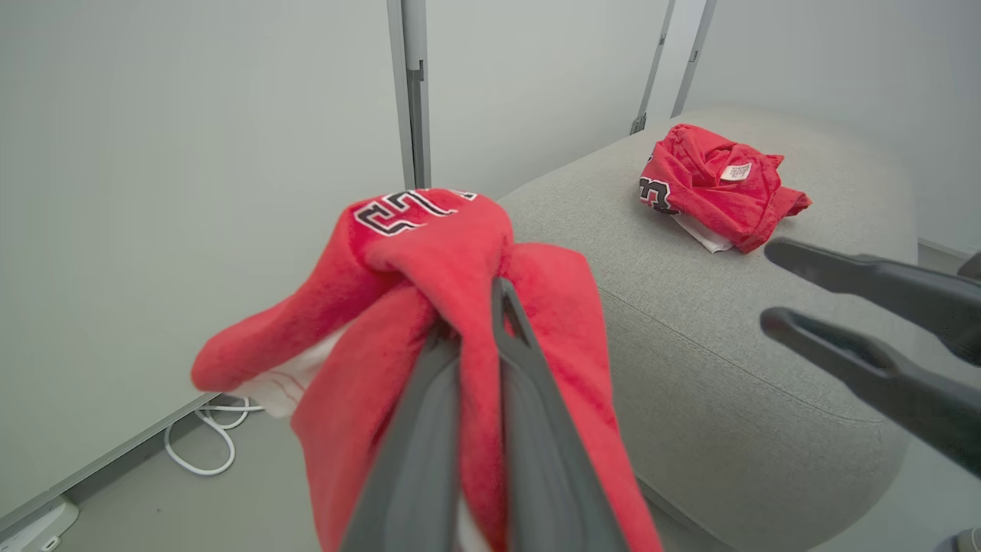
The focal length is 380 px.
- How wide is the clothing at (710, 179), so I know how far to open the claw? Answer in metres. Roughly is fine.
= 0.17
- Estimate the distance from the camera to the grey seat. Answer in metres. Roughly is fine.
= 0.34
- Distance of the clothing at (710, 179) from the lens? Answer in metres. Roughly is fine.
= 0.44
